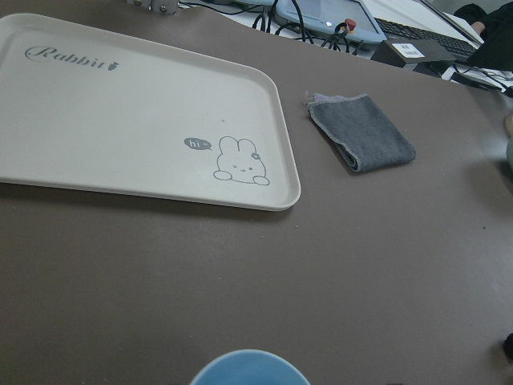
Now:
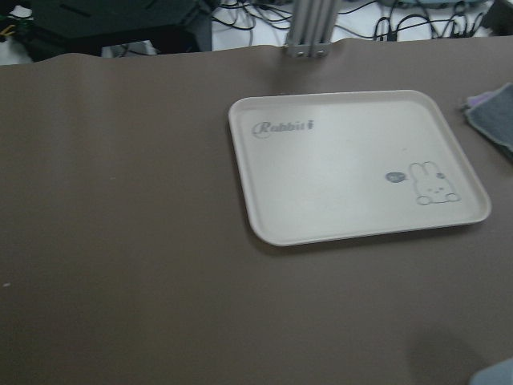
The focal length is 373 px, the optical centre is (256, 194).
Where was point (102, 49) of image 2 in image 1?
out of view
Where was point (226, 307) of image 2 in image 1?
out of view
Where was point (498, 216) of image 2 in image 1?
[311, 213]
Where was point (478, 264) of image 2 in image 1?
[266, 259]
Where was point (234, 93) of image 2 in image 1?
[28, 11]
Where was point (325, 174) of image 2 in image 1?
[102, 117]
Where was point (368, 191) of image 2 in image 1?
[153, 148]
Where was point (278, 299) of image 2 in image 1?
out of view
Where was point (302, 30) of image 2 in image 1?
out of view
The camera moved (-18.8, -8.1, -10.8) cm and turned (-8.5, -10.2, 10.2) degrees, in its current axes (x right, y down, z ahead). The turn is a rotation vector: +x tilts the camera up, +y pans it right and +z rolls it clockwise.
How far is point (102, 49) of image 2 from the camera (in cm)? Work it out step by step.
In image 1: out of view, so can't triangulate
Estimated depth ≈ 57.9 cm
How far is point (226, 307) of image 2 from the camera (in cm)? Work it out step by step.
In image 1: out of view, so can't triangulate
Estimated depth ≈ 38.3 cm
